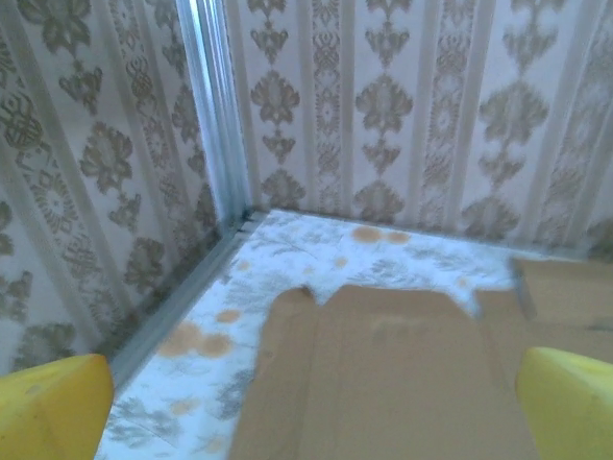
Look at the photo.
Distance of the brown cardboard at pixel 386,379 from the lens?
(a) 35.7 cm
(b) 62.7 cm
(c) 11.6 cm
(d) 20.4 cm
a
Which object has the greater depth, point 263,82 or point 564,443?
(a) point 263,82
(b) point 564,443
a
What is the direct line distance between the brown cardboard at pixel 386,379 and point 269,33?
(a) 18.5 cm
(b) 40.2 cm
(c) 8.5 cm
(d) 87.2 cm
b
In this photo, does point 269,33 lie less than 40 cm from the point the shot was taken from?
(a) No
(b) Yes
a
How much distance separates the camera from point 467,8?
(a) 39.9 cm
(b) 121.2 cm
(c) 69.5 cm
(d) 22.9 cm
a
